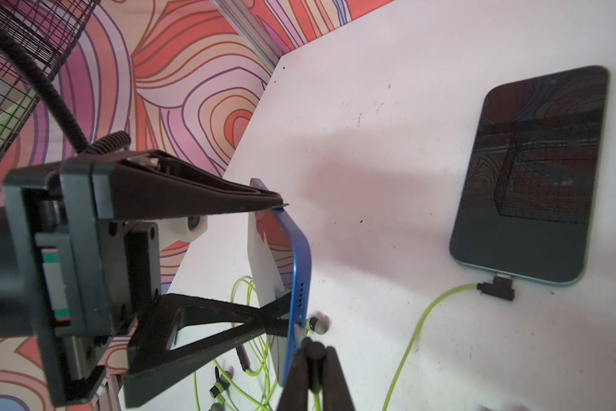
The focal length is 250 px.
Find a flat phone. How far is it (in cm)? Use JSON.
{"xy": [527, 177], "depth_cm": 18.1}
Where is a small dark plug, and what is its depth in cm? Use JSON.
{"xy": [314, 348], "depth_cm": 9.0}
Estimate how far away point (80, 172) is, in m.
0.09
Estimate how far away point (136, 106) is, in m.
0.47
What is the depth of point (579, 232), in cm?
15.2
